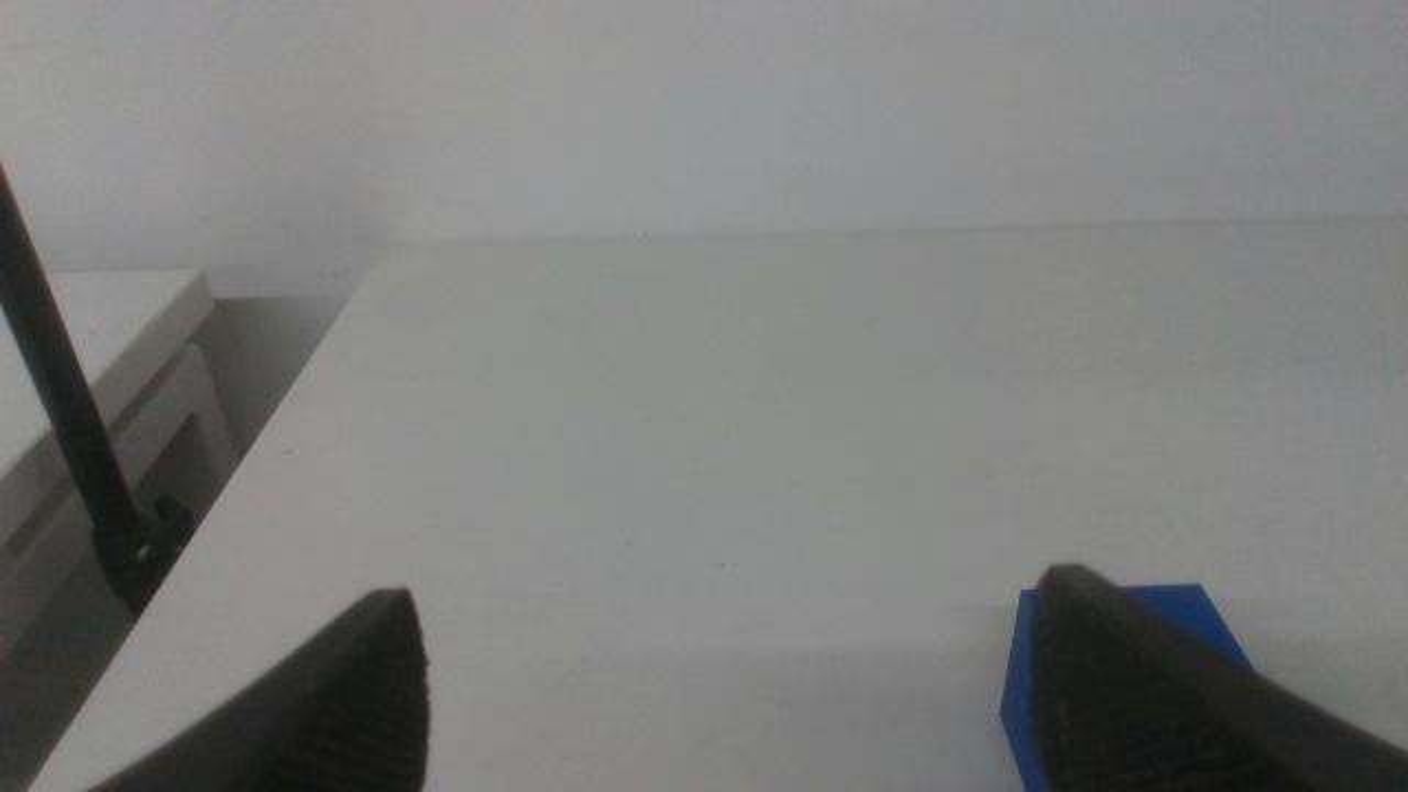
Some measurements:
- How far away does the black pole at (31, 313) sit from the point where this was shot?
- 39.9 centimeters
